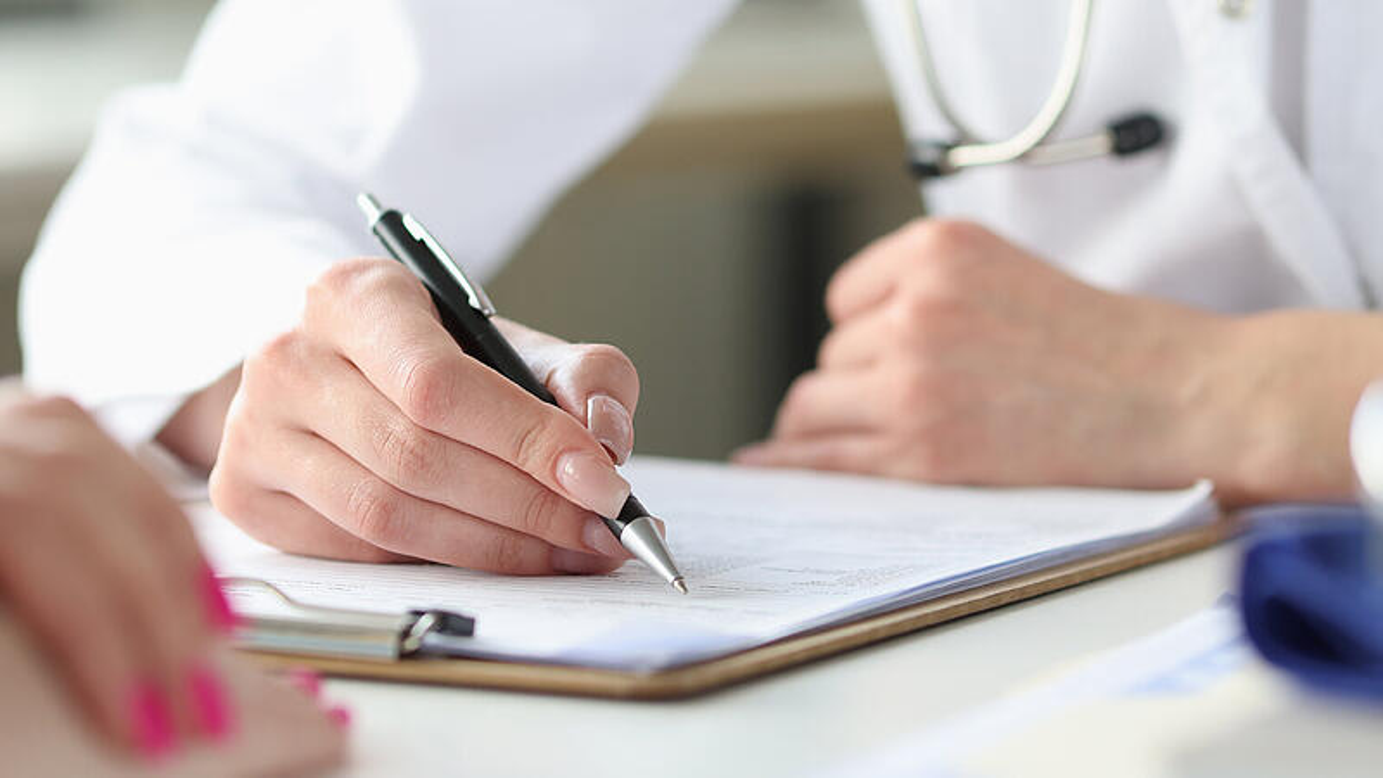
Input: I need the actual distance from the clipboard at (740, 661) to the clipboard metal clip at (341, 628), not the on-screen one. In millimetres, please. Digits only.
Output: 95
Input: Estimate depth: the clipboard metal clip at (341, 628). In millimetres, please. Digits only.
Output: 576
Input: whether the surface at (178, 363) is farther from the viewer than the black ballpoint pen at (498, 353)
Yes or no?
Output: Yes
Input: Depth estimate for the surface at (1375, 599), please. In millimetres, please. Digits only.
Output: 512
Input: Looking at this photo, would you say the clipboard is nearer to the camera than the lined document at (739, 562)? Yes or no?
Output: Yes
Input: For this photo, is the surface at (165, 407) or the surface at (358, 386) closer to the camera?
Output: surface at (358, 386)
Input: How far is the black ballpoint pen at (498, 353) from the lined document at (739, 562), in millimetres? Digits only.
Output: 89
